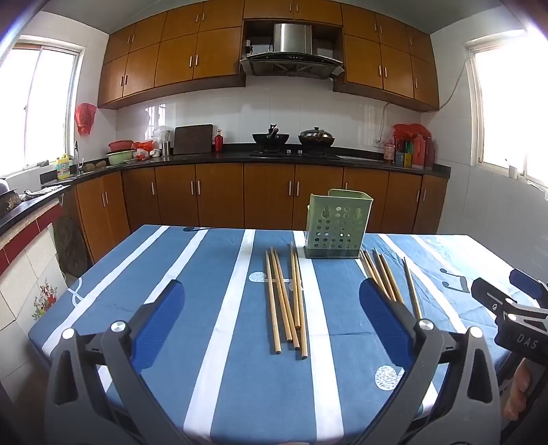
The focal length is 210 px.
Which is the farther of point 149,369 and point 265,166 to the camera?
point 265,166

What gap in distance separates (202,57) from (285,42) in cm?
74.7

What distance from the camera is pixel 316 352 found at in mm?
232

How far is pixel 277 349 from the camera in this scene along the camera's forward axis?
0.765 feet

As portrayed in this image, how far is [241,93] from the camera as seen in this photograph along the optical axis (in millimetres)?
1824

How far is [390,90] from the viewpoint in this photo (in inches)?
56.76

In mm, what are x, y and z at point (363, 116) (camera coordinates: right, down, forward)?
(953, -1139, 1880)

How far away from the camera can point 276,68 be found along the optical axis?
1.548 metres

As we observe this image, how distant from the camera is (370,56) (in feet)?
4.349

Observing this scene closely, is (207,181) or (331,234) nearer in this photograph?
(331,234)

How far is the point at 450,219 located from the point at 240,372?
2.205 metres

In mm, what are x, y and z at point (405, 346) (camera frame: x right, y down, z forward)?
(51, 47, 59)

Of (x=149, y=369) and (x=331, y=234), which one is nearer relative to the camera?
(x=149, y=369)

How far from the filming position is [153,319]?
0.073 meters

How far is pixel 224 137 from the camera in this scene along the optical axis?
197.8 centimetres

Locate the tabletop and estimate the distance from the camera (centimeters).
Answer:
[212, 308], 30.3 centimeters

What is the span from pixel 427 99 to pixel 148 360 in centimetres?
251.0

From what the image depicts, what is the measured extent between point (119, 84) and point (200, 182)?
1.530m
